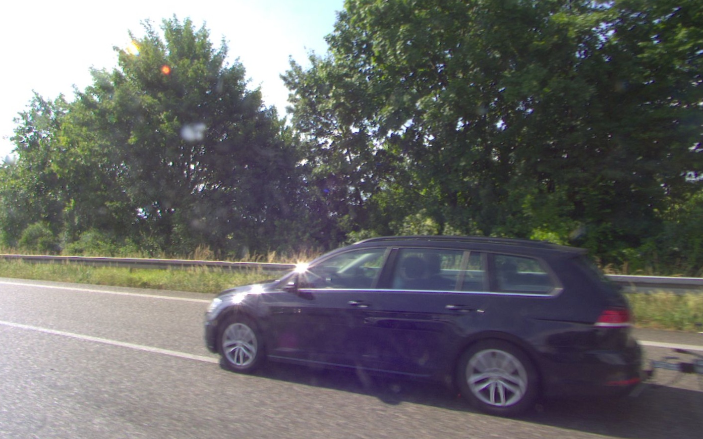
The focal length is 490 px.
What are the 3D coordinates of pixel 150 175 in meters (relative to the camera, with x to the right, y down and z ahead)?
(-9.72, -2.07, 22.88)

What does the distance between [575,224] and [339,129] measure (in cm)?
934

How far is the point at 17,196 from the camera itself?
24534mm

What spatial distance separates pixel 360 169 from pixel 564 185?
6975 mm

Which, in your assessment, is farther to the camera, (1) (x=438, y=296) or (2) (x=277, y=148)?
(2) (x=277, y=148)

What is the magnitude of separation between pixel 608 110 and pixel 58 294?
47.9 ft

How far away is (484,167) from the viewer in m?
18.4

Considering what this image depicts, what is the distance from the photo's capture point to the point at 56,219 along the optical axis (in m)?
24.8

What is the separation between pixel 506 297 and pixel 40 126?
28.9 metres

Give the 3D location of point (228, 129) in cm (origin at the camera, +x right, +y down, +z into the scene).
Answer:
(-525, -371, 2052)

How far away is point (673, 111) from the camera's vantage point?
36.9 feet

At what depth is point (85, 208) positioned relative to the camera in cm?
2520

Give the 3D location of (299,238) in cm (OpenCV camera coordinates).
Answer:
(-168, 58, 1555)

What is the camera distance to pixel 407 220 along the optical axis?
1383 centimetres

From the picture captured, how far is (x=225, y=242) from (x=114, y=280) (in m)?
4.03

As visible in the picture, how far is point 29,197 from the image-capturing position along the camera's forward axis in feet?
80.4

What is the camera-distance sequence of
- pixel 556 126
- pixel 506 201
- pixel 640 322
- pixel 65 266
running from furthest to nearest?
pixel 65 266 → pixel 506 201 → pixel 556 126 → pixel 640 322

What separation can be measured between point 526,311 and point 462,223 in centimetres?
1031

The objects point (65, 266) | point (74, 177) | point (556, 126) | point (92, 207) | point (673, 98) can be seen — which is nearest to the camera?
point (673, 98)

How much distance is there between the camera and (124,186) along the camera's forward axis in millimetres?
23041

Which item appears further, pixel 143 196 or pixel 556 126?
pixel 143 196

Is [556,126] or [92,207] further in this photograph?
[92,207]

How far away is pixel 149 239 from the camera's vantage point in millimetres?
19152
